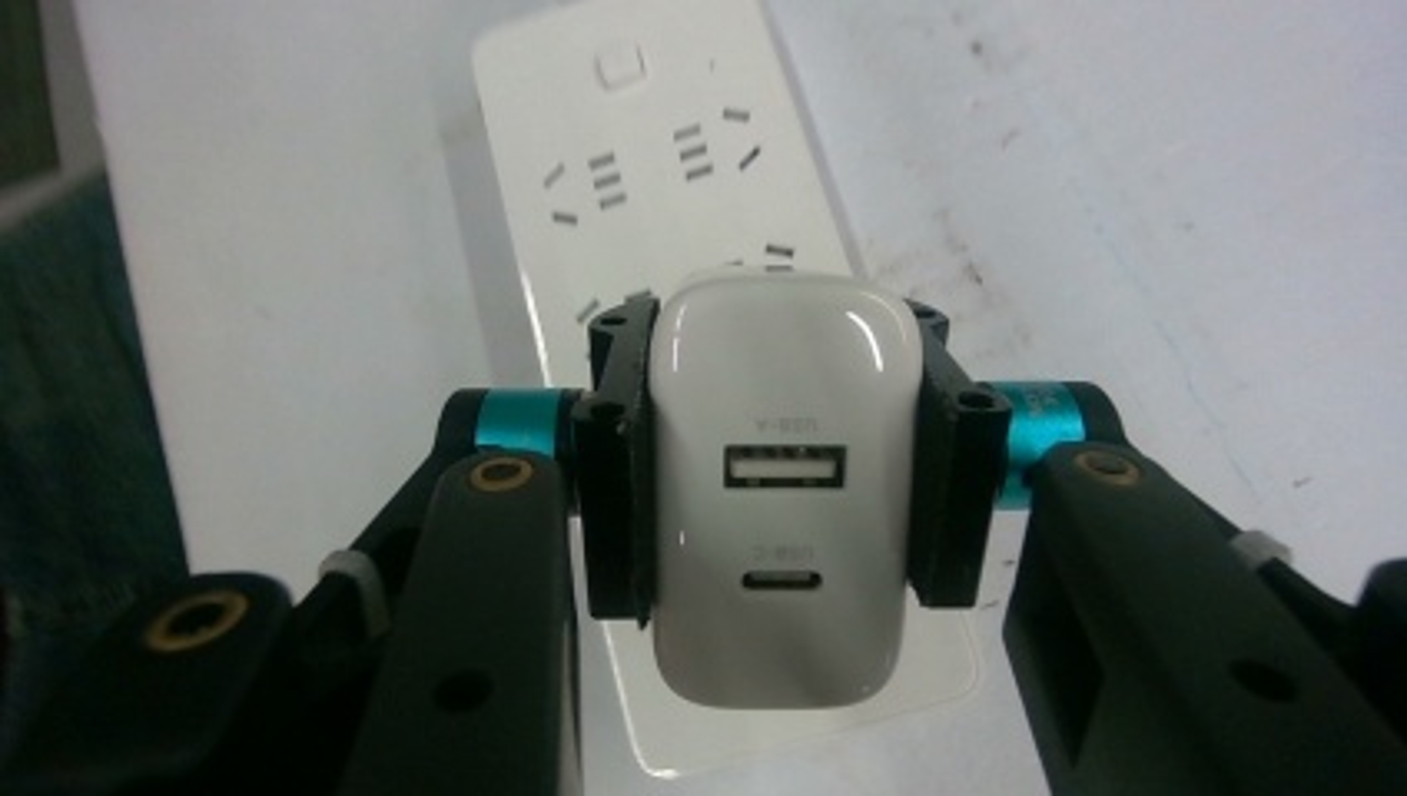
1.7 cm of clearance, enough for the white charger at (784, 349)? Yes or no?
no

Farther one, the white charger at (784, 349) or the white power strip at (662, 180)?
I think the white power strip.

Work out how long the white charger at (784, 349) is. (in cm)
My estimate is 5.8 cm.

Estimate how far the white power strip at (662, 180) lies from the white charger at (784, 349) in the physical scene. (in cm)
~12.6 cm

